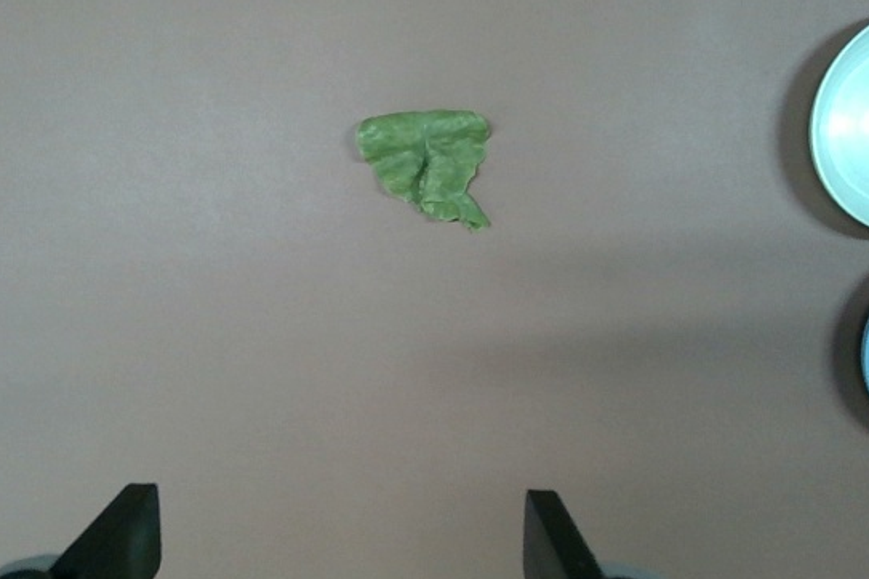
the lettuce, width 9.8 cm
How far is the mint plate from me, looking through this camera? 54.5 cm
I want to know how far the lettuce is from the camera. 56.7 cm
